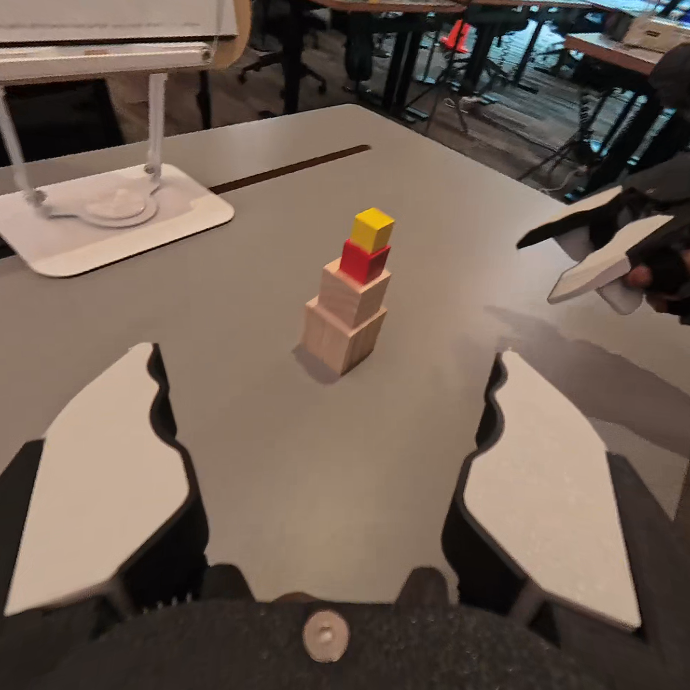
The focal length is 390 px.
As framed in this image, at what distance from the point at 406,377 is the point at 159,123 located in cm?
38.7

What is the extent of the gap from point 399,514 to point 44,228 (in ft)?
1.455

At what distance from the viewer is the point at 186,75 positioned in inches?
118.21

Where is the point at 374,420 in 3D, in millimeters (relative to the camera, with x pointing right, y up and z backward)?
(24, -65, -318)

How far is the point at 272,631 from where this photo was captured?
0.153ft

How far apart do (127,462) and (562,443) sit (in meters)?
0.091

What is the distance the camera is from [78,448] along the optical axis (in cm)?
7.7

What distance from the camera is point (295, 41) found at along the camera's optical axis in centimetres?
235.2

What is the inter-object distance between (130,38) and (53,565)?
43.0cm

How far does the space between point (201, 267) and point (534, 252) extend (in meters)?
0.448

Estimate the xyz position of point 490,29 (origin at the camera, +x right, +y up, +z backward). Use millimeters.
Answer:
(1219, 2635, -3520)

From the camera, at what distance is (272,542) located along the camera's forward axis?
0.239 m

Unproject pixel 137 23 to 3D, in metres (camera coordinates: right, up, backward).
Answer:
(-0.176, 0.269, -0.341)

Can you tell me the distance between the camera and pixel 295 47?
236.8 cm

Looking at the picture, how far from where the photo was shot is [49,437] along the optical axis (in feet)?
0.259

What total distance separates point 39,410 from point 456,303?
40.2 centimetres

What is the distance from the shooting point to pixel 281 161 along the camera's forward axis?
618 mm

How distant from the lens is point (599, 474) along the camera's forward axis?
7.8 centimetres
